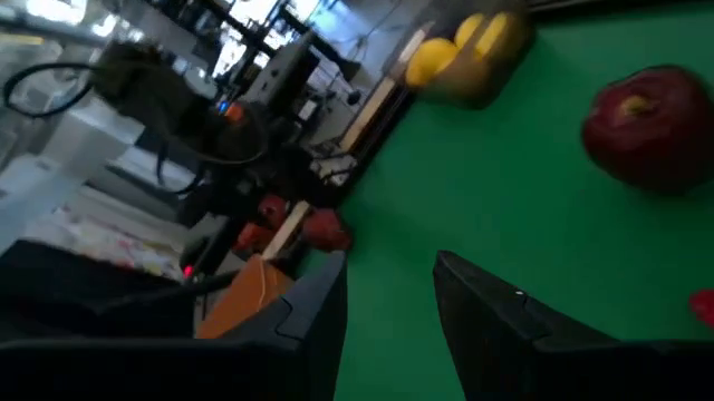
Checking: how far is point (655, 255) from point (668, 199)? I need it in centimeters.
4.2 cm.
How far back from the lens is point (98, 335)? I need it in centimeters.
55.2 cm.
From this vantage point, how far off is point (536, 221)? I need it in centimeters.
32.0 cm.
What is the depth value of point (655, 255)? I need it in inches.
9.3 in.
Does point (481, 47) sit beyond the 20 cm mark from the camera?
Yes.
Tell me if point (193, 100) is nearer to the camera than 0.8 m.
Yes.
